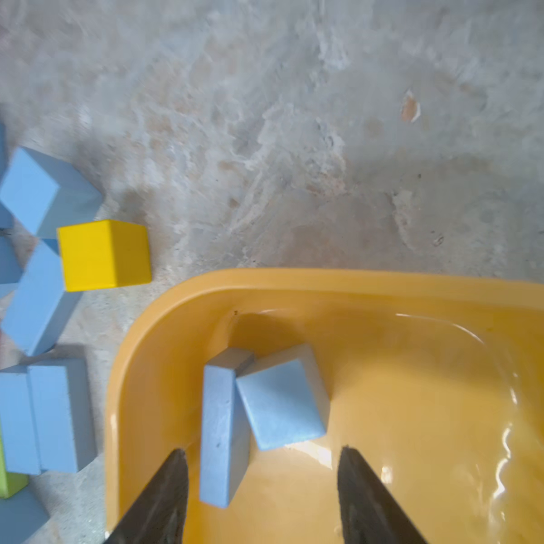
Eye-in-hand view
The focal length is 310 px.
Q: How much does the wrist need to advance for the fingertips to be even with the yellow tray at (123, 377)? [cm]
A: Estimated 1.7 cm.
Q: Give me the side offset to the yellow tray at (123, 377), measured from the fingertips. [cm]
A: Approximately 4.8 cm to the left.
